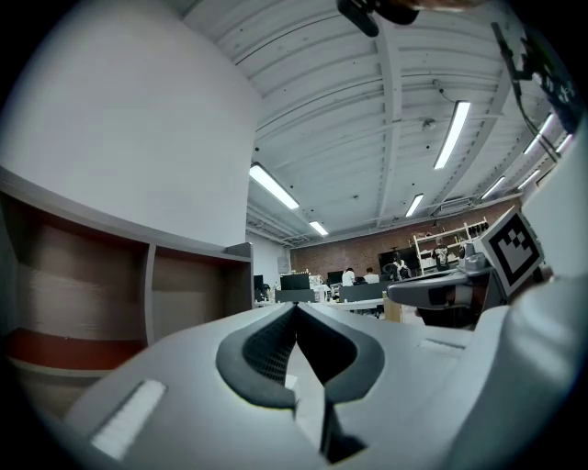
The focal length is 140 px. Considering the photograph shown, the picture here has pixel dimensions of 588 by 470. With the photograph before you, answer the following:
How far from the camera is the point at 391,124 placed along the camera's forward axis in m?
1.082

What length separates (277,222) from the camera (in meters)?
3.772

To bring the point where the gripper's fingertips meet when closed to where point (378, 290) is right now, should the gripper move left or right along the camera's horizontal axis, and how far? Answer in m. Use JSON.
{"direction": "right", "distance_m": 1.239}

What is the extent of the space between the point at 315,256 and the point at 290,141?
392.0 cm

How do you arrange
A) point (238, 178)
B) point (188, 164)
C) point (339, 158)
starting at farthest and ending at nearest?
point (339, 158)
point (238, 178)
point (188, 164)

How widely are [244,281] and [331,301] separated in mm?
2099

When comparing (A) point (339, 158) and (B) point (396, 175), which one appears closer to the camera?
(A) point (339, 158)

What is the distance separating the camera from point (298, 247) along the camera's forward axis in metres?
4.918

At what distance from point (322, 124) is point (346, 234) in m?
3.688

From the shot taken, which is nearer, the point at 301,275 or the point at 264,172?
the point at 264,172

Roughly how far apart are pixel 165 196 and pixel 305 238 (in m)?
4.465

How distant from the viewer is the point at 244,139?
67.7 centimetres

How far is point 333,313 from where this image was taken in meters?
0.085

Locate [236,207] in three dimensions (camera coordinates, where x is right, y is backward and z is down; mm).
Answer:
(-226, -550, -112)

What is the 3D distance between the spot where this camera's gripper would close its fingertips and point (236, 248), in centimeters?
36.5

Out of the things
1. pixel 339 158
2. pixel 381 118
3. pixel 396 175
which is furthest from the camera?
pixel 396 175

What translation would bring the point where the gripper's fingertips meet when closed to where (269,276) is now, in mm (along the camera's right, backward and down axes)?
(-712, -4314, 1329)

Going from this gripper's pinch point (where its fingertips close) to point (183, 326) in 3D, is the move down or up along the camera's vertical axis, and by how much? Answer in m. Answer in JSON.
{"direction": "down", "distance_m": 0.185}

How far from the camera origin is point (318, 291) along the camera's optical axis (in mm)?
2256

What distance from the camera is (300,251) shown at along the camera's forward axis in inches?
200.76

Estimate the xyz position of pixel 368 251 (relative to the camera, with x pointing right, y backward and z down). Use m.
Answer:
(2.552, -4.195, 0.535)

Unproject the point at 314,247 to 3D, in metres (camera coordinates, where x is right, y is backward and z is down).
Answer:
(0.858, -4.996, 0.460)

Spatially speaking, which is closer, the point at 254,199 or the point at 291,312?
the point at 291,312

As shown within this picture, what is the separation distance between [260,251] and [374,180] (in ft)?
12.025

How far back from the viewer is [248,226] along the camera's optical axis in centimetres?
381.2

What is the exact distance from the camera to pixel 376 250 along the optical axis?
410.6 centimetres

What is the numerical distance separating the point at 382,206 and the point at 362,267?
210.8 centimetres
